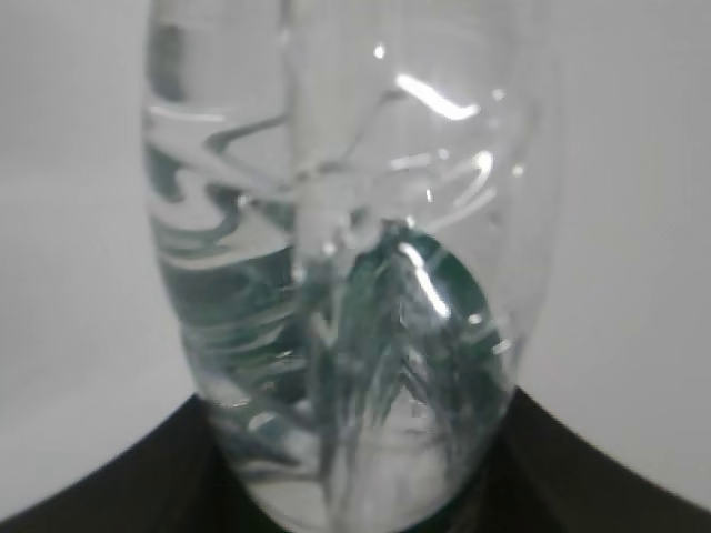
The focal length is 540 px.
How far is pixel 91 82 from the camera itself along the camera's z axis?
0.854 ft

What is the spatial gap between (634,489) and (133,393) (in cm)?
28.9

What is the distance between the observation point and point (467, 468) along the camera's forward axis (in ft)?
0.323

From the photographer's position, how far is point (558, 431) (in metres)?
0.082

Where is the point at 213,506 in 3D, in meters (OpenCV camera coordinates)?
(-0.020, 0.036, 0.076)

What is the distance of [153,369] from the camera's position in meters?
0.318

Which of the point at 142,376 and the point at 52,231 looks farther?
the point at 142,376

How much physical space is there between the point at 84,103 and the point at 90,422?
0.507 ft

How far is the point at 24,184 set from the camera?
0.227 meters

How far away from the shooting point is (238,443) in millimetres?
90

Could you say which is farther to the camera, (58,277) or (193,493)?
(58,277)

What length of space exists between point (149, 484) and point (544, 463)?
0.051m

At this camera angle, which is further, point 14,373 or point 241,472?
point 14,373

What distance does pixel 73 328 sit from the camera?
257 millimetres

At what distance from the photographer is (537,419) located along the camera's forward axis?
85 millimetres

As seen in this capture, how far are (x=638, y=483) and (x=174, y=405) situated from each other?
319 millimetres

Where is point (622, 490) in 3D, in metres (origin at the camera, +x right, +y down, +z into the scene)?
(0.032, 0.029, 0.066)

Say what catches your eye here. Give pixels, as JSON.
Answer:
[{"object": "bottle", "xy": [346, 278]}]
